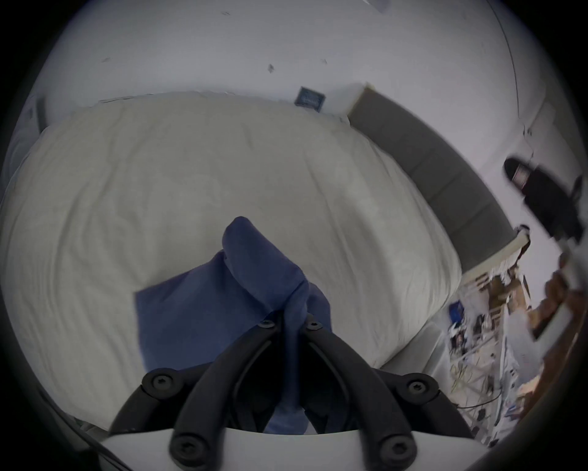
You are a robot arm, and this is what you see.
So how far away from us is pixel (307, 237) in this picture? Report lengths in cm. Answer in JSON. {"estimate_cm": 31.1}
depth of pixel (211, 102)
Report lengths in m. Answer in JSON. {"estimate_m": 0.502}
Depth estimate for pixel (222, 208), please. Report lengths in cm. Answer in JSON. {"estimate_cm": 27.4}
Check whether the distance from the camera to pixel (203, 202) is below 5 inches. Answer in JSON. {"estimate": false}
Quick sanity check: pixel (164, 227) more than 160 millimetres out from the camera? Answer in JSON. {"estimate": true}
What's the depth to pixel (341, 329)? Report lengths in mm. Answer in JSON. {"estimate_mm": 242}
